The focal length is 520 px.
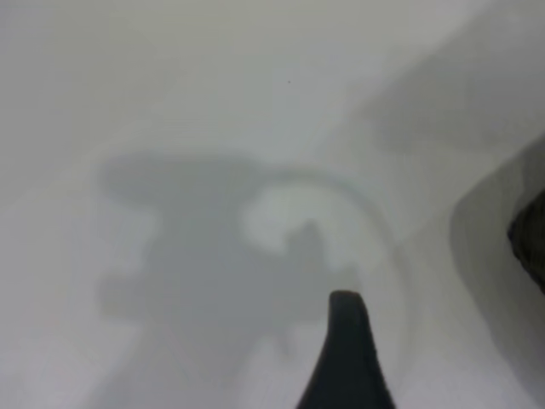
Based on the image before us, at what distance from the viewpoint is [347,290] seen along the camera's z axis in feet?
1.14

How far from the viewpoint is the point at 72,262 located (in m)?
0.33

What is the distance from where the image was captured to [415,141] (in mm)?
351

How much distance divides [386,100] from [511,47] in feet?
0.31

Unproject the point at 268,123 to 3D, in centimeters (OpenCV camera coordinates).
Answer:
(-0.6, -5.7, 34.1)

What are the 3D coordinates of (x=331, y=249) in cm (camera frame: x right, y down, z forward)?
(3.5, 2.6, 34.6)

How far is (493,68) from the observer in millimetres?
358

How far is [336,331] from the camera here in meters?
0.10

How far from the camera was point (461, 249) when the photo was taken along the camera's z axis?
35.5 centimetres

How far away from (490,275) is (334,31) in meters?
0.20

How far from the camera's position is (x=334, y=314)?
0.370ft

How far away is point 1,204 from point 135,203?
8.0cm

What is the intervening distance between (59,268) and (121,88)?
120 millimetres

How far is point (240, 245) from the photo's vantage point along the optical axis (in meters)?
0.34

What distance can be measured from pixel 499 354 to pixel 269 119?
0.729 ft

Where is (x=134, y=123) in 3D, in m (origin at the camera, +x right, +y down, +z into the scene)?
(-0.092, -0.055, 0.332)

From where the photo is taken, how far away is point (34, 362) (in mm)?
327

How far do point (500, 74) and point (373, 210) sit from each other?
12.7 centimetres
